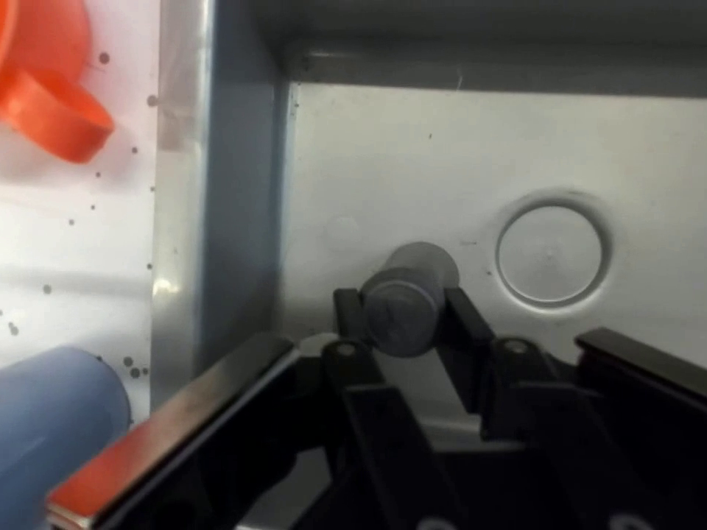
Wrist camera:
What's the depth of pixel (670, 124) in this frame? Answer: Approx. 20 cm
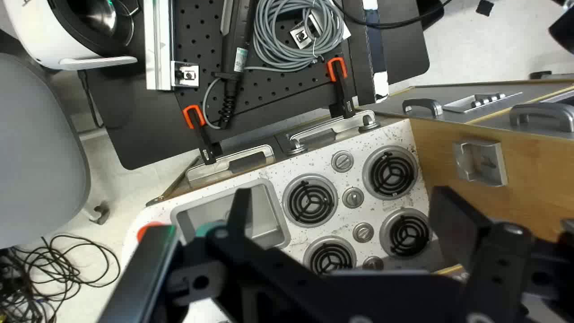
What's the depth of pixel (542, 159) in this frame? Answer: Approx. 42 cm
